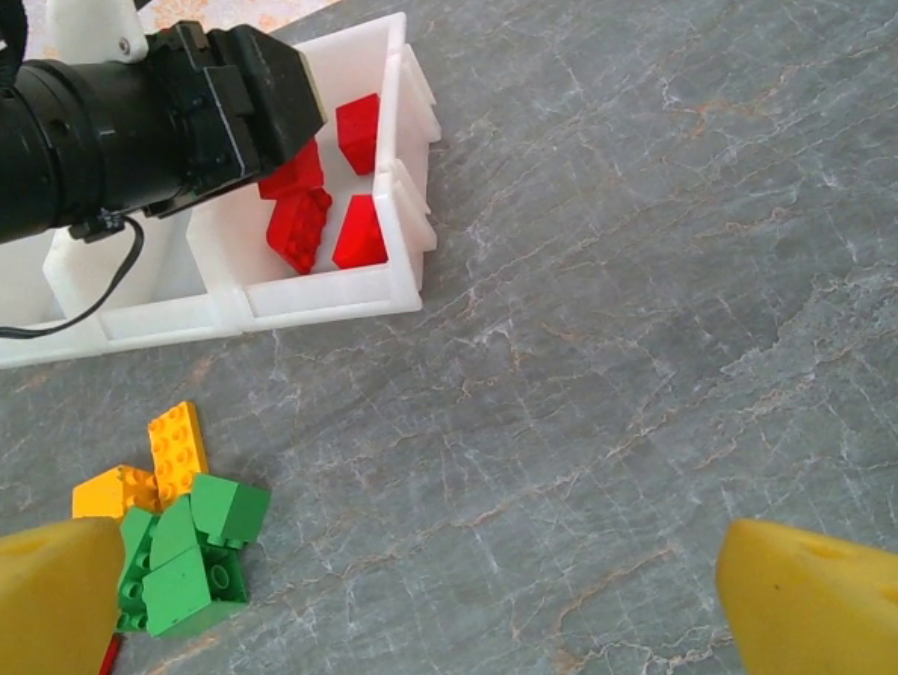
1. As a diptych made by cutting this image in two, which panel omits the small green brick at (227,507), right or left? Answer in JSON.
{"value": "right"}
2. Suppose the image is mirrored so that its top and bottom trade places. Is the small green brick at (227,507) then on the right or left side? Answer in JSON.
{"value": "left"}
